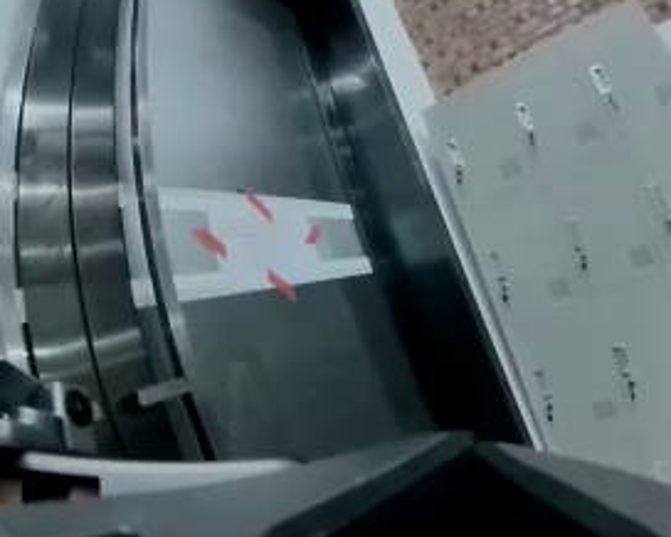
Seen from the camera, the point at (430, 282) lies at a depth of 45.6 in.
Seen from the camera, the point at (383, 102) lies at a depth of 48.4 in.
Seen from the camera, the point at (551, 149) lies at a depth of 40.0 in.
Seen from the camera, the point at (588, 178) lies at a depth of 37.2 in.
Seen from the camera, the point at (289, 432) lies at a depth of 31.4 in.
